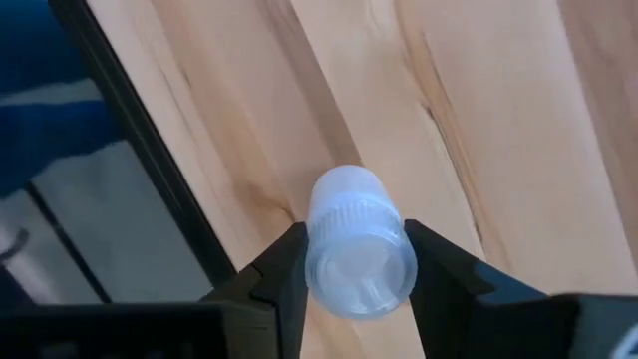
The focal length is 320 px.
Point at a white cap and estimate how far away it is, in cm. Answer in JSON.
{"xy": [362, 258], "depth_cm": 8.5}
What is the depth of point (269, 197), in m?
0.170
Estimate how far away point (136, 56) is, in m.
0.161
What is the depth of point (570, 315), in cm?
3.9
